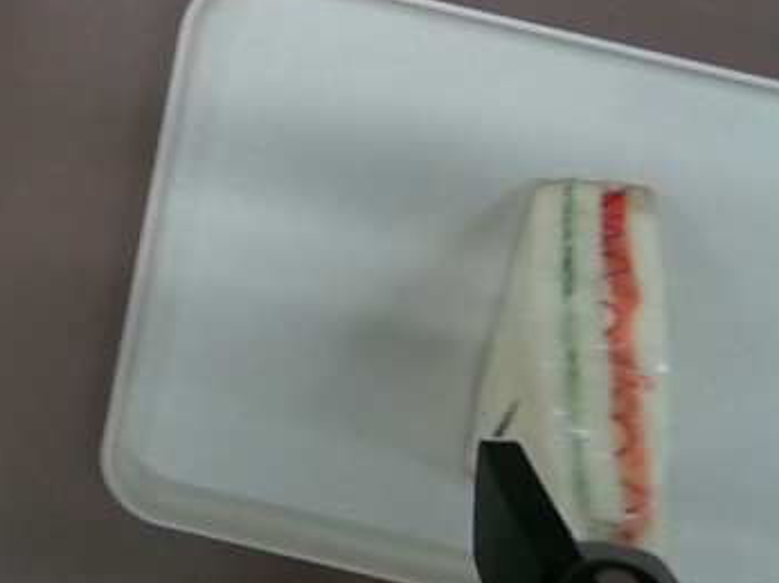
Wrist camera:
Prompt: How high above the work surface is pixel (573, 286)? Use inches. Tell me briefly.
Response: Pixel (573, 286) is 2in above the work surface.

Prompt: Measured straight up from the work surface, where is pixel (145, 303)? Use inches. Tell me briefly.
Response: Pixel (145, 303) is 0in above the work surface.

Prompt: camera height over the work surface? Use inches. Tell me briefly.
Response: The lens's height over the work surface is 14in.

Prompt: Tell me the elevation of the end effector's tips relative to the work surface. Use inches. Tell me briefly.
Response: The fingertips are 9in off the work surface.

